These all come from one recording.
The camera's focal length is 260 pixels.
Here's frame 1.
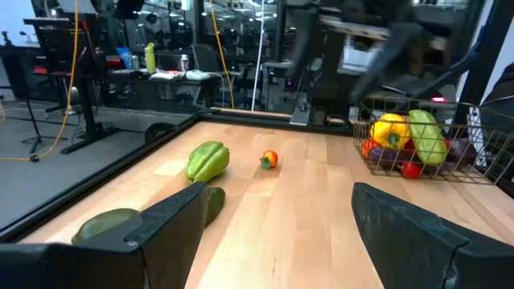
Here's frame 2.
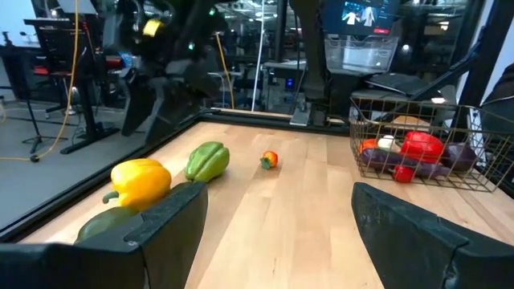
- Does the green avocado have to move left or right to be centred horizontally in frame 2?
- right
